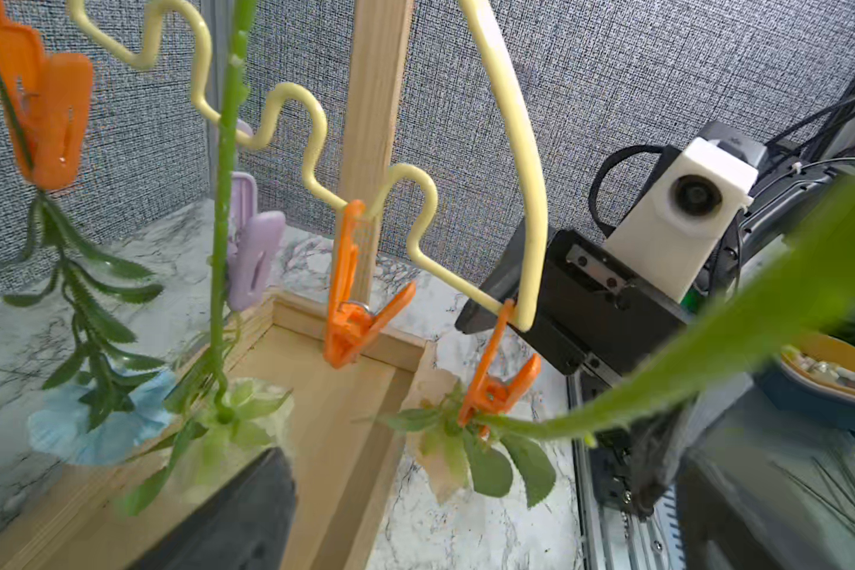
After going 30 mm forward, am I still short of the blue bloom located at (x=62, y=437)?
yes

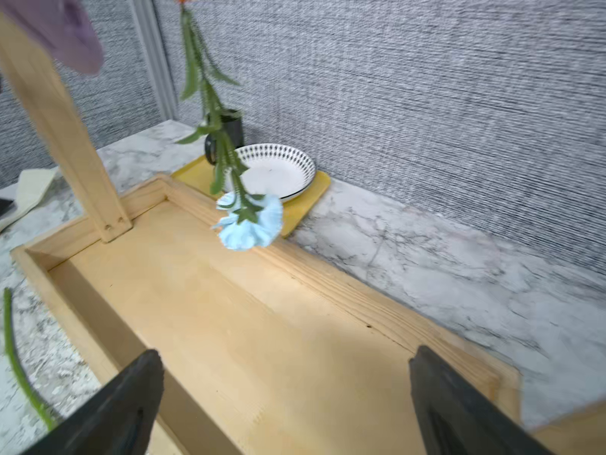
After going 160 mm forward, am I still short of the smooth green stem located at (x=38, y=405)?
no

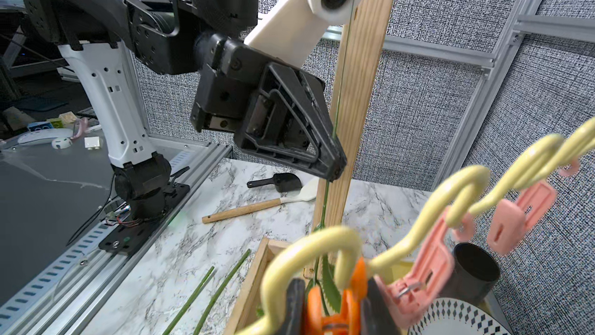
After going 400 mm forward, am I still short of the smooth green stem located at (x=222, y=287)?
no

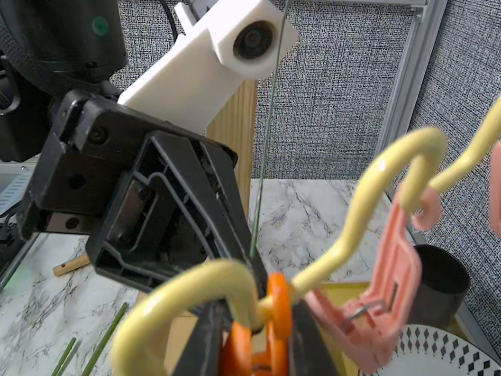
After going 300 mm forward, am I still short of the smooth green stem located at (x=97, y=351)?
no

